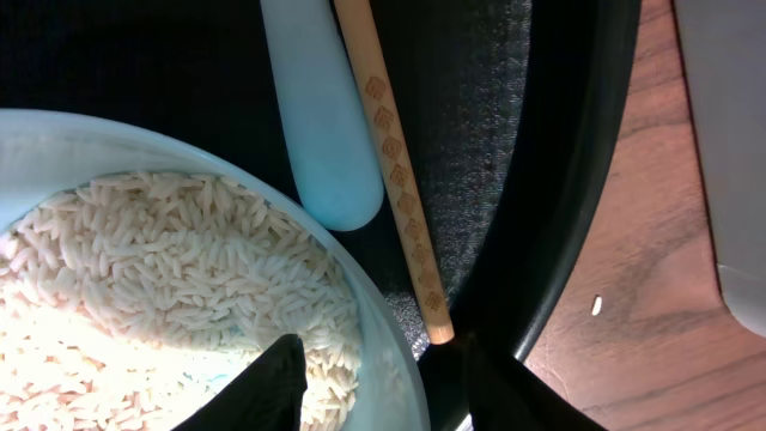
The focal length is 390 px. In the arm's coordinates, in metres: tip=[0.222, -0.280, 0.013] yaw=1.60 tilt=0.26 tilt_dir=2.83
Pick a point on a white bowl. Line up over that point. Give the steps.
White bowl: pixel (113, 151)
Going straight down, the gripper lands at: (380, 338)
Offset right in the picture ≈ -0.061 m
Offset up in the picture ≈ 0.048 m
Picture right, in the arm's axes = (cos(yaw), sin(yaw)) = (cos(1.60), sin(1.60)) = (-0.029, 1.000)
Picture up, in the arm's axes = (-sin(yaw), cos(yaw)) = (-1.000, -0.029)
Move = offset right · picture right + offset up · picture up = -0.061 · (-0.029, 1.000) + 0.048 · (-1.000, -0.029) = (-0.046, -0.062) m
Goal = tip + move = (0.222, -0.280) + (-0.046, -0.062) = (0.176, -0.342) m
Length of the move = √((-0.046)² + (-0.062)²) = 0.077 m
Lined up already (within 0.02 m)? 0.077 ≥ 0.02, so no
